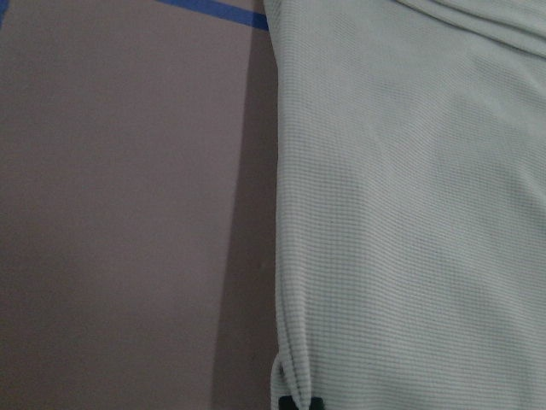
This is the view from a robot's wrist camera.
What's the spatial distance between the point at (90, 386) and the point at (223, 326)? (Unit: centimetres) about 6 centimetres
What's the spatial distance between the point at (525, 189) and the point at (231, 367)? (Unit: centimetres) about 20 centimetres
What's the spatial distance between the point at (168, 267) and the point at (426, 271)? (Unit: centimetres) about 13 centimetres
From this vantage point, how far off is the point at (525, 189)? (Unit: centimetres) about 24 centimetres
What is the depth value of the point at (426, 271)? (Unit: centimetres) about 20 centimetres
